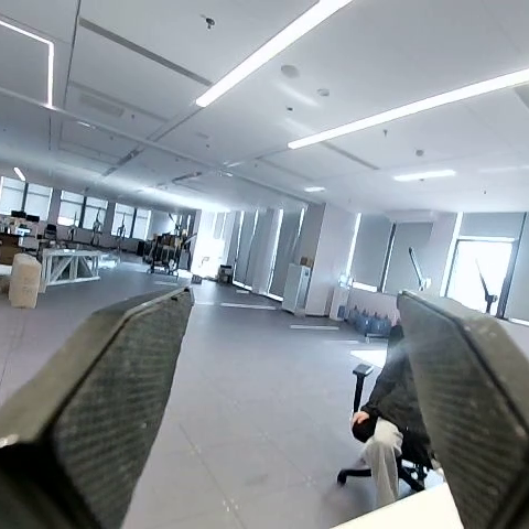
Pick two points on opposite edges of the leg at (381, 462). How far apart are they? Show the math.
True size ≈ 11.6 cm
Endpoints: (366, 461), (396, 463)
Size in the image = √((396 − 366)² + (463 − 461)²) = 30 px
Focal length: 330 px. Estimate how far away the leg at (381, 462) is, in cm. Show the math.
Distance = focal length × true size ÷ size in the image = 330 × 11.6 ÷ 30 = 127.6 cm
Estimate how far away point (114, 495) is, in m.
0.062
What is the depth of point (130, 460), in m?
0.067
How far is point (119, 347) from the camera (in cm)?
6.4
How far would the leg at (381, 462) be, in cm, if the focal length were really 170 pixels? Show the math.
Distance = focal length × true size ÷ size in the image = 170 × 11.6 ÷ 30 = 65.7 cm
